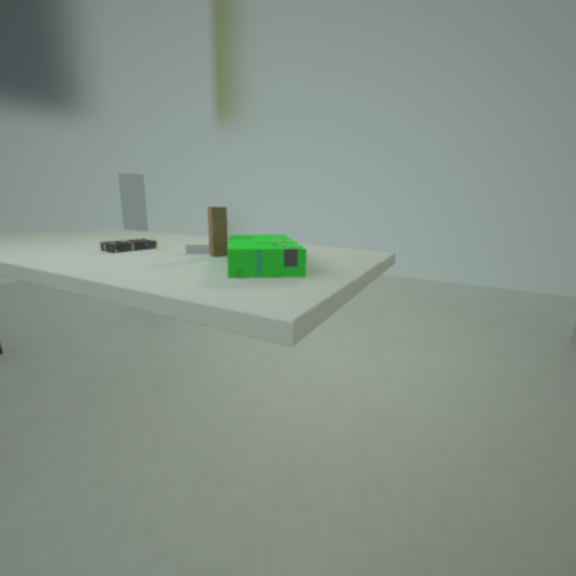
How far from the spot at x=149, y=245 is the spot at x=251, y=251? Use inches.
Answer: 16 inches
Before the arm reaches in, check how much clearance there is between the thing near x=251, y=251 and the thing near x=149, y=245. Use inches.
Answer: 8 inches
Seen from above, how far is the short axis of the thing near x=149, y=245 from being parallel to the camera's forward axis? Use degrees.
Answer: 53 degrees
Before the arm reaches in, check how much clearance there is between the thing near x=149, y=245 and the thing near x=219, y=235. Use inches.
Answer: 7 inches
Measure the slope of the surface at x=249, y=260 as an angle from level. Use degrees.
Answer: 90 degrees
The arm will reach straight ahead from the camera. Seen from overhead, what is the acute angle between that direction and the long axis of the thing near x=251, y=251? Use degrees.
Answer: 9 degrees
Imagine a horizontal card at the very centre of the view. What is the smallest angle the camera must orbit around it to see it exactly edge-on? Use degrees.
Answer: 15 degrees
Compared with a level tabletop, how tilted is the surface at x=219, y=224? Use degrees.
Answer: 90 degrees
